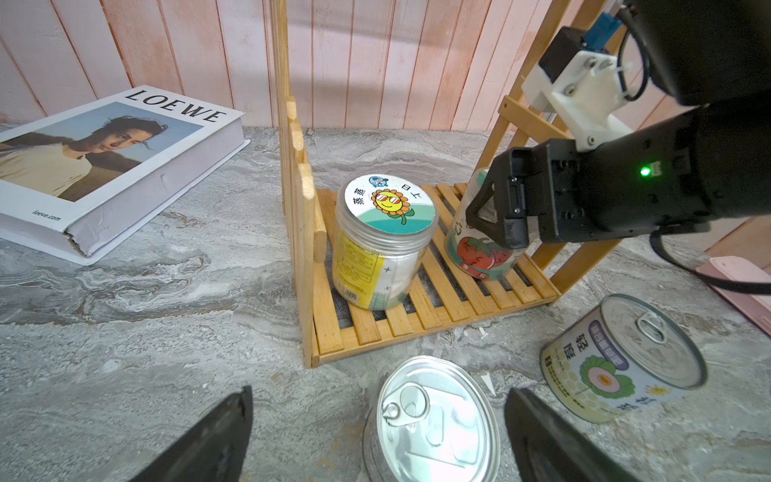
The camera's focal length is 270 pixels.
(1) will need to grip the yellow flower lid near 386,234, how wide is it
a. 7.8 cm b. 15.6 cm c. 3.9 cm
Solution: a
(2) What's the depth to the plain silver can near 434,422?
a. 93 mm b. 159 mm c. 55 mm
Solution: b
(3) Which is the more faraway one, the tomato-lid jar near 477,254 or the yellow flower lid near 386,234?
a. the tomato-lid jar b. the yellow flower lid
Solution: a
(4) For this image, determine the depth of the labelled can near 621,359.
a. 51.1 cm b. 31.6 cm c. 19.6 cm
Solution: c
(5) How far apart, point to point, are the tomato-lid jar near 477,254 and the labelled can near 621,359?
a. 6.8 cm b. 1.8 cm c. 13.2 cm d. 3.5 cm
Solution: c
